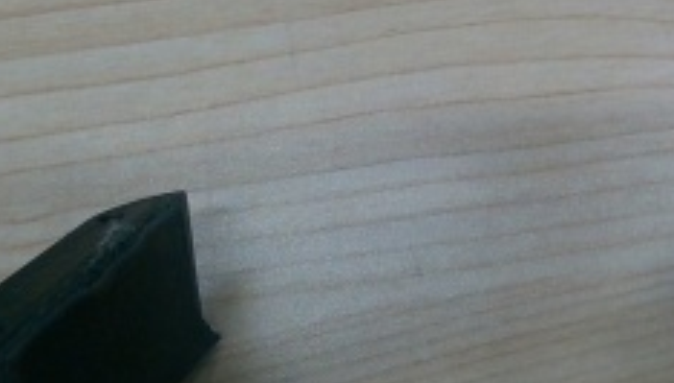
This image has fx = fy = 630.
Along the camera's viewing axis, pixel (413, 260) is 10.3 cm out.
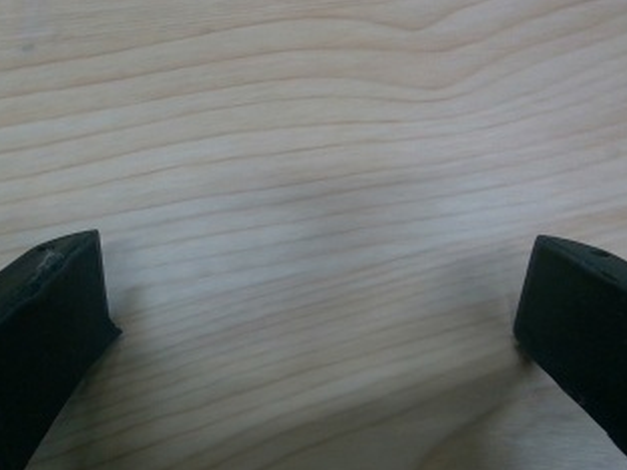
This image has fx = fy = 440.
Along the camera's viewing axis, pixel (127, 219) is 10.6 cm out.
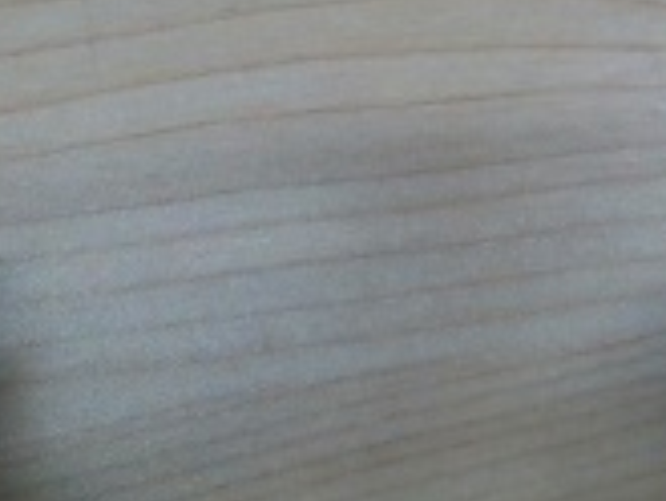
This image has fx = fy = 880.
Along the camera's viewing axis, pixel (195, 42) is 12.0 cm out.
